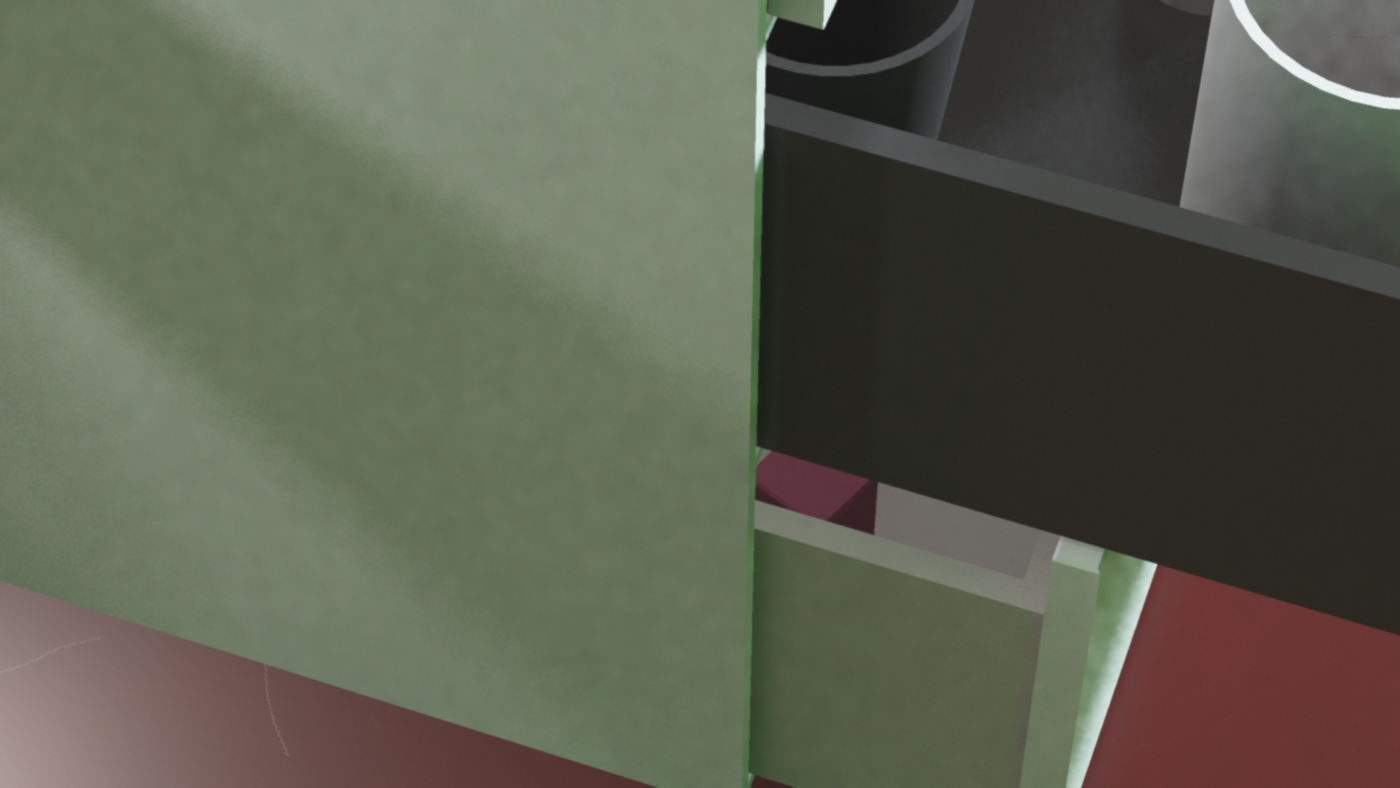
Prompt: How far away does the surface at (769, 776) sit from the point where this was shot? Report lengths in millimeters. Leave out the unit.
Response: 1038

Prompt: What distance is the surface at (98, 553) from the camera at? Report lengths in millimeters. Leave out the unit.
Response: 1049

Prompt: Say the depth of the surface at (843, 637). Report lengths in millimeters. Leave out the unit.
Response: 968

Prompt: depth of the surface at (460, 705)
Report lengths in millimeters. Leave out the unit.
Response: 1046

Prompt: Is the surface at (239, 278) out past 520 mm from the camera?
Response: Yes

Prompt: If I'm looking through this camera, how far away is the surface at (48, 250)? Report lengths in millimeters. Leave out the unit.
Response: 934

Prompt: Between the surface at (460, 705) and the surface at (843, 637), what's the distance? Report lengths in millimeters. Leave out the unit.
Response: 131

